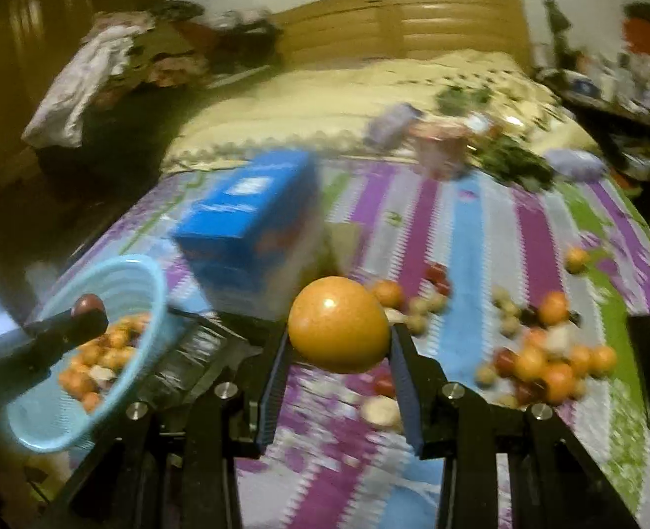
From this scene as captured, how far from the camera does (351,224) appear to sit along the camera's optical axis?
0.49m

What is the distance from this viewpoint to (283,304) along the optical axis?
0.991ft

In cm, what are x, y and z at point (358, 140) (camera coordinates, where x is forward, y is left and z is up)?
(71.1, -8.1, 30.8)

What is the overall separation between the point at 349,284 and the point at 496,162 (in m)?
0.60

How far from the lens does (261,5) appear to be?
1336 millimetres

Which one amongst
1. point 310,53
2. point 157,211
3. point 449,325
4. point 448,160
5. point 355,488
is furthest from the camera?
point 310,53

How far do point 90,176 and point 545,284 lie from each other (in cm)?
159.1

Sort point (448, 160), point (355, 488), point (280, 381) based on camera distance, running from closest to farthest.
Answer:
point (280, 381), point (355, 488), point (448, 160)

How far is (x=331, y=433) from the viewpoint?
0.28m

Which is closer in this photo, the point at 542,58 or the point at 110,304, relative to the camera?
the point at 110,304

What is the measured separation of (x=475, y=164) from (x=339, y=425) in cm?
61.1

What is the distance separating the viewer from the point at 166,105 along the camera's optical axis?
1.19 metres

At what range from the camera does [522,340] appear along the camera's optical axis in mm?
294

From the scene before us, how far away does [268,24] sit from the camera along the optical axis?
1367 millimetres

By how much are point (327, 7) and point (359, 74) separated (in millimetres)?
662

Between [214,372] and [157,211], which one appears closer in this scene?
[214,372]

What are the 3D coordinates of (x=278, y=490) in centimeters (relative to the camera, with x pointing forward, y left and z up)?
(22.7, 4.5, -21.2)

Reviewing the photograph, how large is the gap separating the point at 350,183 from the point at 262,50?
4.638ft

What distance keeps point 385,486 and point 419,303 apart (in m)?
0.21

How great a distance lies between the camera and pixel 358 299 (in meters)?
0.11

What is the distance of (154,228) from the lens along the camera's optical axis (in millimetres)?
684

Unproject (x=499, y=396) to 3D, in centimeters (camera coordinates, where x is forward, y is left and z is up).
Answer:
(25.3, -17.7, -13.6)
